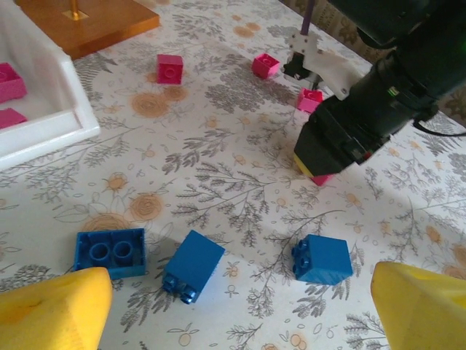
Question: How much is the width of the blue brick seen at (322, 260)? Answer in cm. Reply in plain English.
Answer: The width across the blue brick seen at (322, 260) works out to 5.0 centimeters.

Question: Please identify which of the blue brick seen at (322, 260) and the white rectangular plastic bin seen at (55, 106) is nearest the camera. Reply in plain English.
Answer: Of the two, the blue brick seen at (322, 260) and the white rectangular plastic bin seen at (55, 106), the one nearest the camera is the blue brick.

Question: How far apart, point to point, are the blue brick seen at (322, 260) and the floral-printed table covering seen at (191, 156)? Answer in cm. Reply in plain English.
Answer: The actual distance between the blue brick seen at (322, 260) and the floral-printed table covering seen at (191, 156) is close to 16.9 centimeters.

